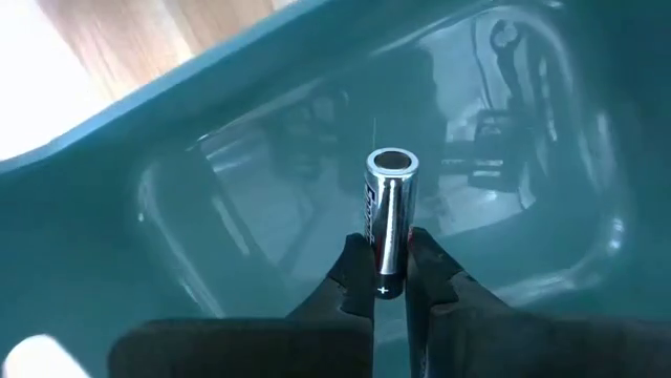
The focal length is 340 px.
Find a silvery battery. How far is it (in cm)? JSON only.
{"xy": [388, 214], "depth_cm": 8.6}
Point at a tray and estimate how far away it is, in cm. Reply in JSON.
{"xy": [211, 211], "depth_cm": 14.1}
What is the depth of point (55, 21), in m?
0.125
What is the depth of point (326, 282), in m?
0.072
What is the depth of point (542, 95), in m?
0.111
